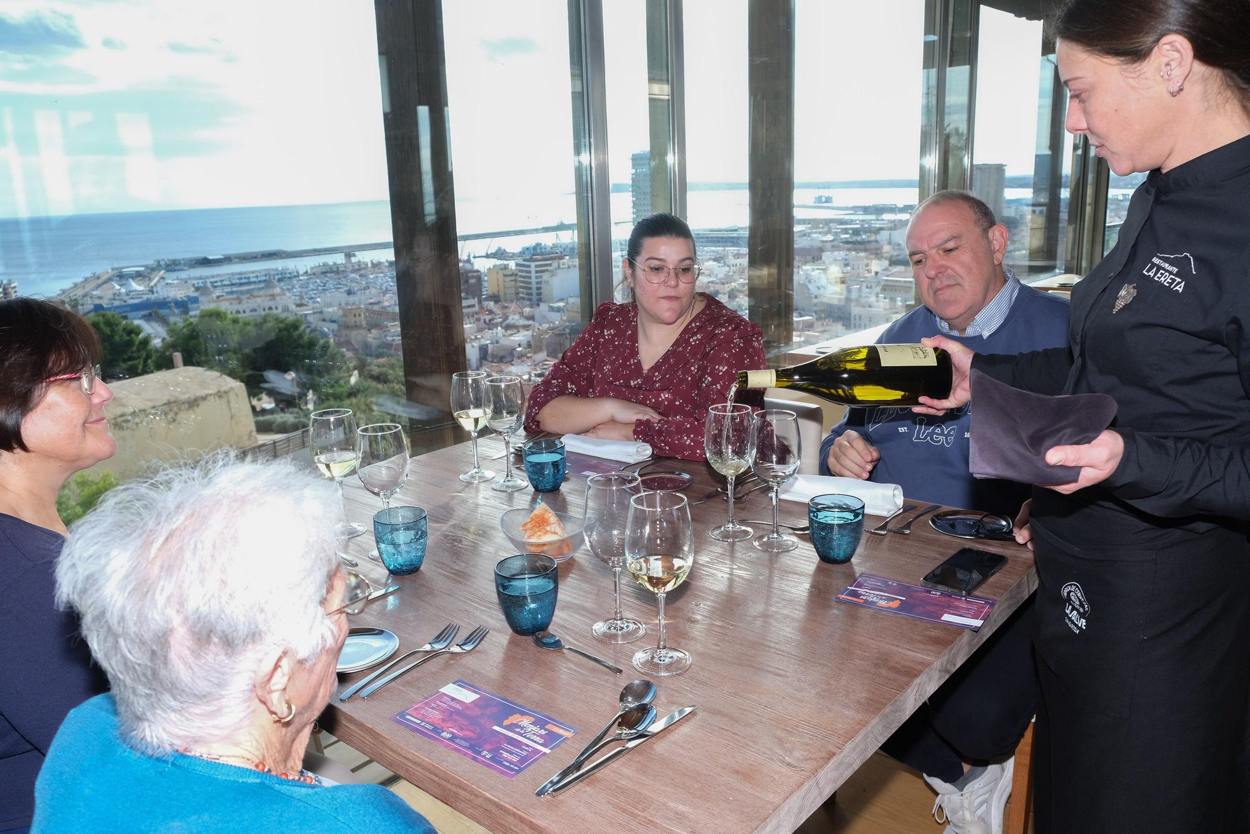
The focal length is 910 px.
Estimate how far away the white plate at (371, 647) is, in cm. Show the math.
Edges: (341, 649), (397, 649)
Real size: about 7.8 cm
Size in the image = 397 - 341 = 56 px
Depth = focal length * real size / size in the image = 910 * 7.8 / 56 = 126.8 cm
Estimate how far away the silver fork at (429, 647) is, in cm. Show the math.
Edges: (341, 700), (459, 627)
Real size: about 19.5 cm
Size in the image = sqrt((459 - 341)^2 + (700 - 627)^2) = 139 px
Depth = focal length * real size / size in the image = 910 * 19.5 / 139 = 127.7 cm
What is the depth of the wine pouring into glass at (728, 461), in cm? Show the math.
Edges: (730, 399), (730, 542)
Real size: about 24.7 cm
Size in the image = 542 - 399 = 143 px
Depth = focal length * real size / size in the image = 910 * 24.7 / 143 = 157.2 cm
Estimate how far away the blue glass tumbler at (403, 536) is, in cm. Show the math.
Edges: (400, 506), (400, 575)
Real size: about 11.5 cm
Size in the image = 575 - 506 = 69 px
Depth = focal length * real size / size in the image = 910 * 11.5 / 69 = 151.7 cm
